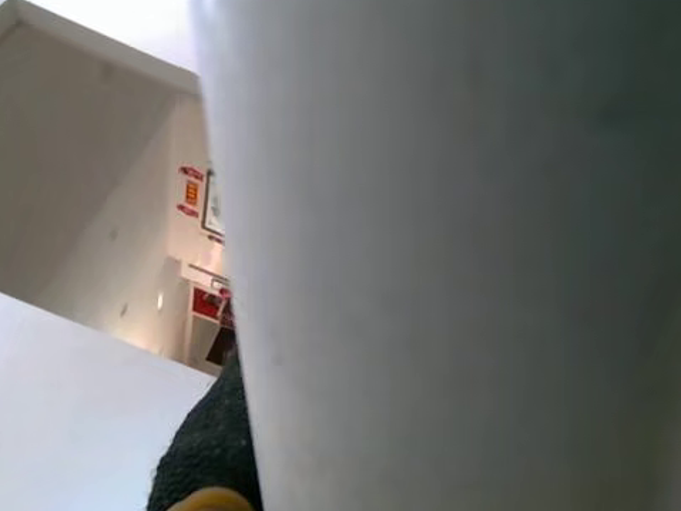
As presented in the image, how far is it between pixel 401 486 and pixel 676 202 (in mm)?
38

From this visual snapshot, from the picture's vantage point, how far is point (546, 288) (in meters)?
0.049

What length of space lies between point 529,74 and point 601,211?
0.042 ft

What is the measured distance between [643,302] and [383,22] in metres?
0.033

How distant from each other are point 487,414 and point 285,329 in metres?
0.022

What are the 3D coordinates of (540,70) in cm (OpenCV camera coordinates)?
(1.5, -1.4, 4.3)

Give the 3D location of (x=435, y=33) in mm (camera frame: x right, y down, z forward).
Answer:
(7, -17, 44)

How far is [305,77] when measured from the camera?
49 millimetres

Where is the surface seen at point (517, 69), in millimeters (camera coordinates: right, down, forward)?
(14, -14, 43)

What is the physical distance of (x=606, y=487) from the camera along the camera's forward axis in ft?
0.190

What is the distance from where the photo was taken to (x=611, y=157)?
45 mm

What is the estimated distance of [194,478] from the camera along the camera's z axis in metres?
0.067

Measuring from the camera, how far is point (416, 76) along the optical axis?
0.148 feet

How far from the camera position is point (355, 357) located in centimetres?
5.6

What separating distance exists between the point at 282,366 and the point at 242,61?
0.101 ft

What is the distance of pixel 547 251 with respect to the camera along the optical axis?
0.048 meters

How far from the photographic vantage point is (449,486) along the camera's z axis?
0.059m
